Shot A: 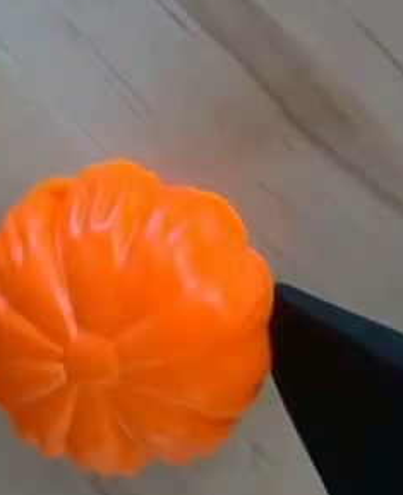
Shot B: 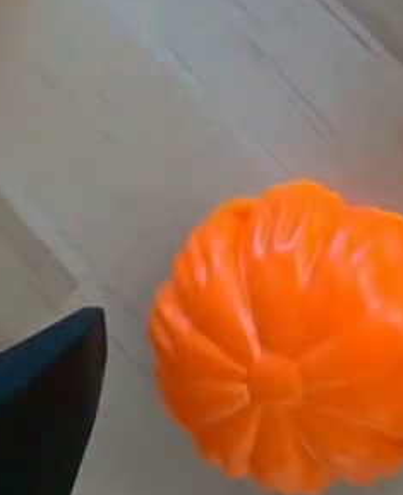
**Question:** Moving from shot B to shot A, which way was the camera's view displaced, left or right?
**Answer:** right

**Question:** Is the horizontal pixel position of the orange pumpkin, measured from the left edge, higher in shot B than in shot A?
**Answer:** yes

